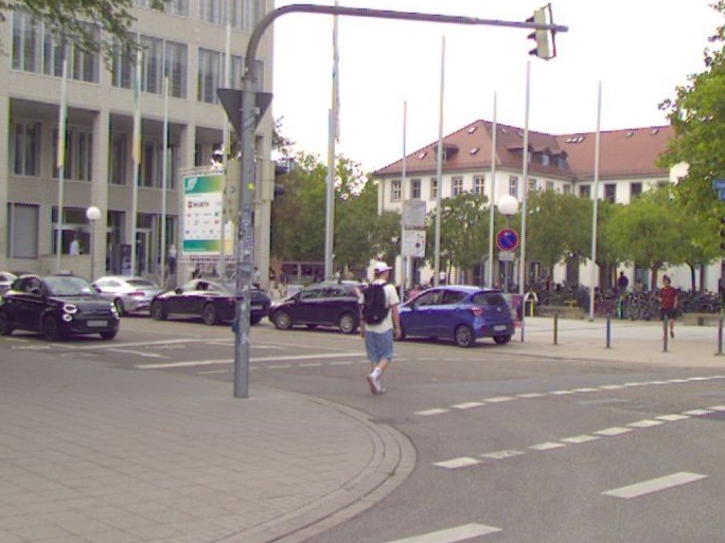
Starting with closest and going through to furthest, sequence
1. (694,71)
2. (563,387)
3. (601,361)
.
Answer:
1. (563,387)
2. (601,361)
3. (694,71)

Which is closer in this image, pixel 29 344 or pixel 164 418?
pixel 164 418

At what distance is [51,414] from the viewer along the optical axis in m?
10.9

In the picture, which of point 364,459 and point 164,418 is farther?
point 164,418

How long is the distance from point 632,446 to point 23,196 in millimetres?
48917

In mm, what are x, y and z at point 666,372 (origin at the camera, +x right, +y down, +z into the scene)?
(5359, 1717, 18615)

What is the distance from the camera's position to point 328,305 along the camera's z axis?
30.8m

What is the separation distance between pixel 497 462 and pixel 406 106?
4436 centimetres

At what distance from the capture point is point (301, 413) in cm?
1237

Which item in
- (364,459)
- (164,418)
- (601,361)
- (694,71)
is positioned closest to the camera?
(364,459)

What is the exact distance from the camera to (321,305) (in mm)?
30819

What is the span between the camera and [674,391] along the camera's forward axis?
15047mm

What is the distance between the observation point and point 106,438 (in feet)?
31.5

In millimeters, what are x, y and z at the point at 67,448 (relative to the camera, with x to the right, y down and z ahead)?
(-2515, 1449, 8891)

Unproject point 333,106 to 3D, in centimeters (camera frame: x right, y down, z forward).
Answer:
(-92, -503, 3337)

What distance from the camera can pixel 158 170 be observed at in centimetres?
6090

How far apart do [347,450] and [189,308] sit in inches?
989

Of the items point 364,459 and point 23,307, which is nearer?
point 364,459

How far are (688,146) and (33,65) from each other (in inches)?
1262

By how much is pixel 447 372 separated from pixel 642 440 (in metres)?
7.57

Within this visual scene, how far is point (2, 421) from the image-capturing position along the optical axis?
33.2 feet

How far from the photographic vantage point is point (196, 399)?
13.1 meters

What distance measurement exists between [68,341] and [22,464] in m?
15.9
